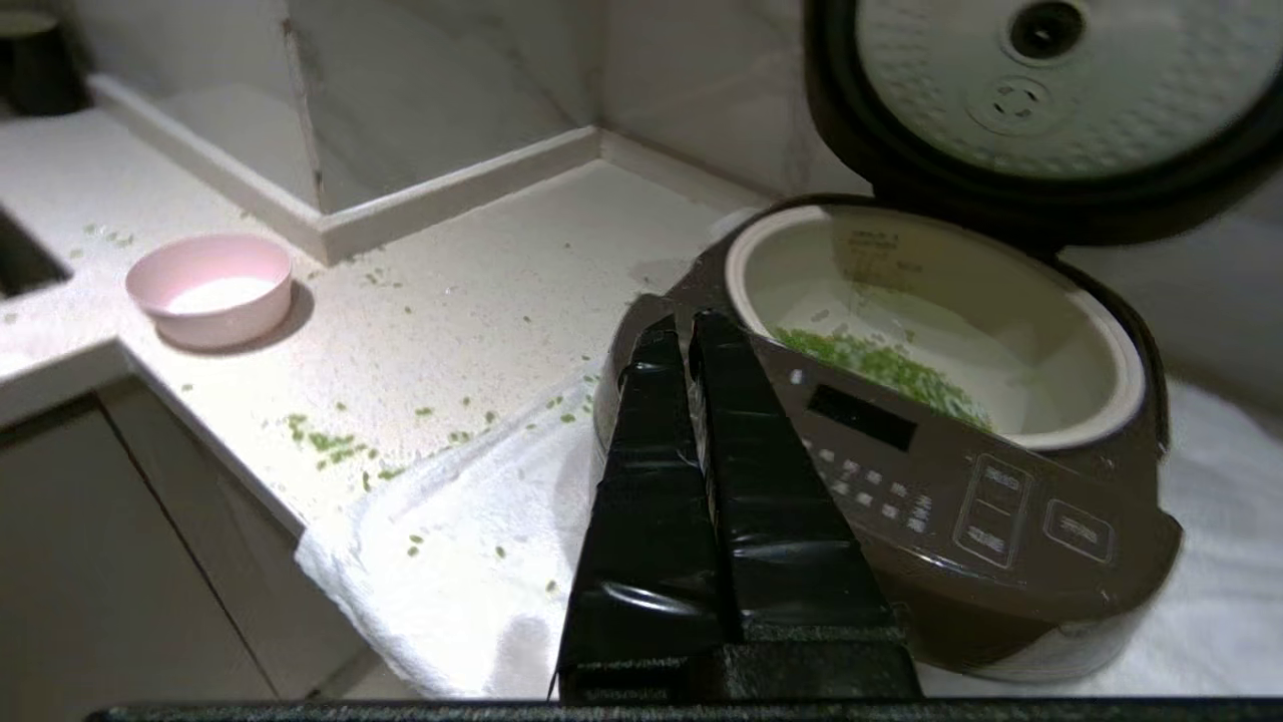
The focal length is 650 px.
> What depth does the camera see the bowl at (206, 284) at, in centimetres?
58.2
> Planning a pinch grasp on the bowl at (206, 284): how wide is it, in centimetres?
11.9
> From the camera, how far is the towel at (443, 563), in centimetres?
40.1
